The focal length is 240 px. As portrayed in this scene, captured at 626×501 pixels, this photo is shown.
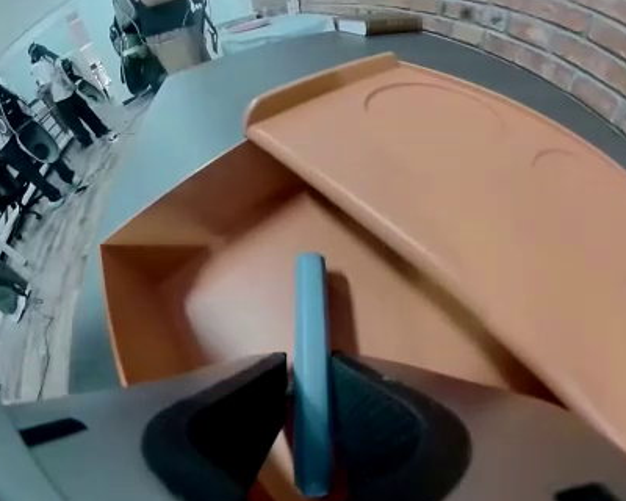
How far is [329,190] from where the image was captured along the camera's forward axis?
91mm

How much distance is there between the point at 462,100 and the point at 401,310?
0.432ft

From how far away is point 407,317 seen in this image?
118mm

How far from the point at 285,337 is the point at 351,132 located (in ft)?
0.363

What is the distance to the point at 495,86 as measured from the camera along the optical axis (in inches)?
10.94

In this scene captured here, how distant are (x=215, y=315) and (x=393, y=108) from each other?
0.522ft

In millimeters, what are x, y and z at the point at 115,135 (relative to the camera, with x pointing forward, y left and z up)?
(2419, 2682, 1533)

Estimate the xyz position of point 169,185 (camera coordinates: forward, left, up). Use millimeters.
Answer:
(221, 151, 68)

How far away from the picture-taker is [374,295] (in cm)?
12.7

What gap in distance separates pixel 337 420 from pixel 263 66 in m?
0.585

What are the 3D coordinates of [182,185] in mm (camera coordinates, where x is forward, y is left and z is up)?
(119, 73, 36)

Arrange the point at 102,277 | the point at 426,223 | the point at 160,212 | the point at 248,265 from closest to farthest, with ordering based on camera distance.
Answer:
the point at 426,223 < the point at 102,277 < the point at 160,212 < the point at 248,265

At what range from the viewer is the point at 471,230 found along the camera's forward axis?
0.071 metres

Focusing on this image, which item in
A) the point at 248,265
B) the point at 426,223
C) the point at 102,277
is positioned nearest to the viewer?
the point at 426,223

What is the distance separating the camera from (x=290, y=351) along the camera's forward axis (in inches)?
4.62

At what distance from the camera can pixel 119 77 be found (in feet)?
8.896

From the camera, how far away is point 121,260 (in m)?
0.118

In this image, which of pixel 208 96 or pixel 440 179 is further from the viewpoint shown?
pixel 208 96

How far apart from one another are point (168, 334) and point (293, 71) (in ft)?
1.505

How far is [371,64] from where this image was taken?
0.460ft

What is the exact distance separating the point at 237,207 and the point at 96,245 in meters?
0.175

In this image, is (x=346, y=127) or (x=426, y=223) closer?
(x=426, y=223)
